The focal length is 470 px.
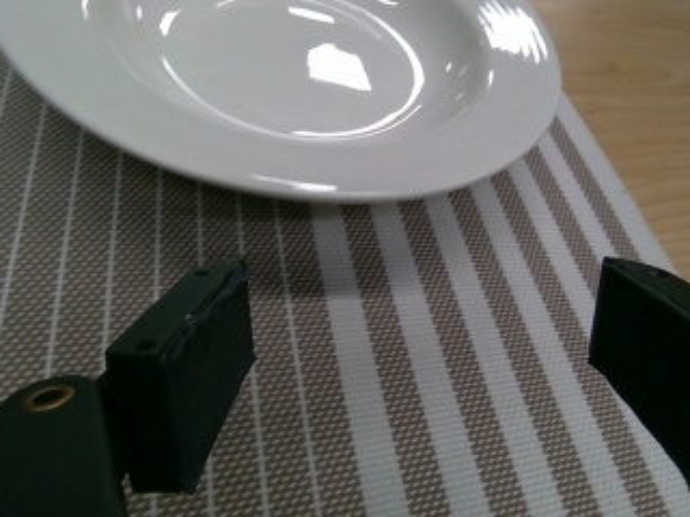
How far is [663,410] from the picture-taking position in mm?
70

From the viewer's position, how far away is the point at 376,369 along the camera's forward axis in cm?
14.3

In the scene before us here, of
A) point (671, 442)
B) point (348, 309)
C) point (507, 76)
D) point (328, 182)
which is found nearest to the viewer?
point (671, 442)

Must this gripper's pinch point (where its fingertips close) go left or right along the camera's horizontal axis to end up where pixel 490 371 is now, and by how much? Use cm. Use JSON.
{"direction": "right", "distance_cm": 2.9}

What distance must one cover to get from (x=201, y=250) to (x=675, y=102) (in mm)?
282

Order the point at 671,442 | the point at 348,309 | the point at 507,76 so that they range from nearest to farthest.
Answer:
the point at 671,442, the point at 348,309, the point at 507,76

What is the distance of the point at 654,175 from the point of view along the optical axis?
22.0cm

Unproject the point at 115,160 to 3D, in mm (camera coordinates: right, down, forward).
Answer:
(-80, -34, 169)

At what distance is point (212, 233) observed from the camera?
0.160 metres

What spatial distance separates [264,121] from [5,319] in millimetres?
106

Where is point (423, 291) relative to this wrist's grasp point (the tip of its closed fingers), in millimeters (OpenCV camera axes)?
(9, 4, 49)

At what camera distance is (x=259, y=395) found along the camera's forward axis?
133 millimetres

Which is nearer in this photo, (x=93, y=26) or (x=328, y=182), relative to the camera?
(x=328, y=182)

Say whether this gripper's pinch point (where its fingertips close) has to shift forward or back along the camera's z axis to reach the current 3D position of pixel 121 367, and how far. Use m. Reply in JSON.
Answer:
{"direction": "back", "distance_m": 0.049}

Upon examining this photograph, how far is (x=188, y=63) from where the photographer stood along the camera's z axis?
0.195 metres

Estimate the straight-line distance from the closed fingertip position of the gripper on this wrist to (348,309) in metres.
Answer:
0.045

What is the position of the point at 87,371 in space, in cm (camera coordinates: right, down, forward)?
(-6.8, 3.0, 13.0)

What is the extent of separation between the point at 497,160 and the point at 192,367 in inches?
4.54

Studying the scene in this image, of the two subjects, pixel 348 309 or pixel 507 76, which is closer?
pixel 348 309

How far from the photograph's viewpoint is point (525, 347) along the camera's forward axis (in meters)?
0.155

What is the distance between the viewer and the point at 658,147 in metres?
0.234

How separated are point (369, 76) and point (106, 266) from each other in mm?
138

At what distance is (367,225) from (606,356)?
0.103 metres

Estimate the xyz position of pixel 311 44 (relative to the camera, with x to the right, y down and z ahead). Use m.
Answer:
(-0.015, -0.100, 0.220)

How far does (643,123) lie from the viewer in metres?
0.244

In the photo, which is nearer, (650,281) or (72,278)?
(650,281)

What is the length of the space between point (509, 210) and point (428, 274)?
0.052m
